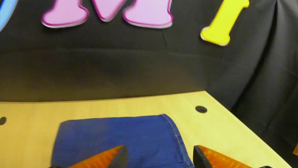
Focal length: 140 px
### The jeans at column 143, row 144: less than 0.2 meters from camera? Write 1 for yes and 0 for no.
0

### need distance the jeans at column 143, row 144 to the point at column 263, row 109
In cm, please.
It's about 77.9 centimeters.

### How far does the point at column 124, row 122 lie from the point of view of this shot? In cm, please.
Depth: 39.6 centimeters.

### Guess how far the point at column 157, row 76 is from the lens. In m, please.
The camera is 0.478 meters from the point at column 157, row 76.

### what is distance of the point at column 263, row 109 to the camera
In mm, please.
606 millimeters or so.

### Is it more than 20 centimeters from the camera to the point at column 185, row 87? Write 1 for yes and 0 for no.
1

